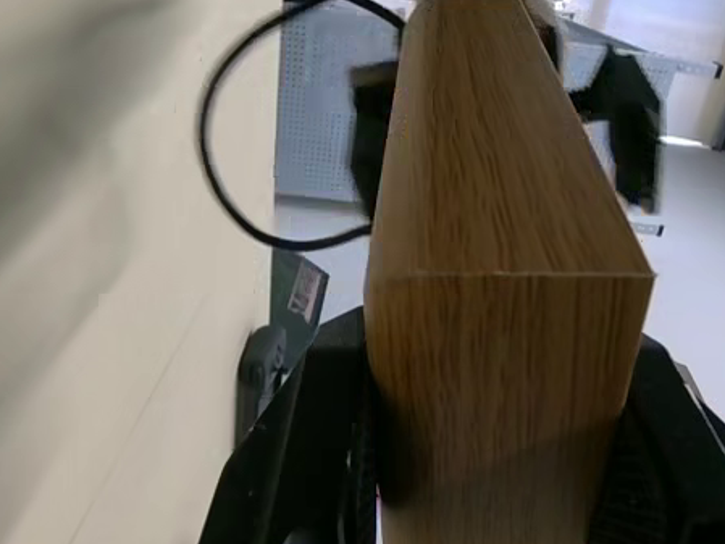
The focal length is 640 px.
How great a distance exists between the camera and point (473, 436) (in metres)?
0.07

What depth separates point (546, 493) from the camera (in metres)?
0.07

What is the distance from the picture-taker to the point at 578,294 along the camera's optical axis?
61 mm

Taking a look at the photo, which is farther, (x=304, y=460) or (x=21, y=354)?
(x=21, y=354)

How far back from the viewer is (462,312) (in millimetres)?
63

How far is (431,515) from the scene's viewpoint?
7.8 centimetres

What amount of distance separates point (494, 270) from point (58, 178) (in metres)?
0.25

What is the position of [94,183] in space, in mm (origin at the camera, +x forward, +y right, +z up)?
(299, -123, 41)

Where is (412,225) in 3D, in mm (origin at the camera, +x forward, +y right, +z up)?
(69, 6, 5)

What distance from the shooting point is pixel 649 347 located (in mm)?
76

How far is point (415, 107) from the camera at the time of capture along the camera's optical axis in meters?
0.09

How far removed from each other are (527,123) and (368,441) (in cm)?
4.9

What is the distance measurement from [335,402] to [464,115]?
4.6 centimetres

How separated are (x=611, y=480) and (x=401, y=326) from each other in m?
0.03

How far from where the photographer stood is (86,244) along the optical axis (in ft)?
0.98

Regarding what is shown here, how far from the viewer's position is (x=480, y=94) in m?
0.10

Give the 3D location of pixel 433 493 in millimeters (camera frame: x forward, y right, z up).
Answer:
(75, 8, -26)

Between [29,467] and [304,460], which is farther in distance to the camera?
[29,467]

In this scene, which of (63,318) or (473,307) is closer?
(473,307)
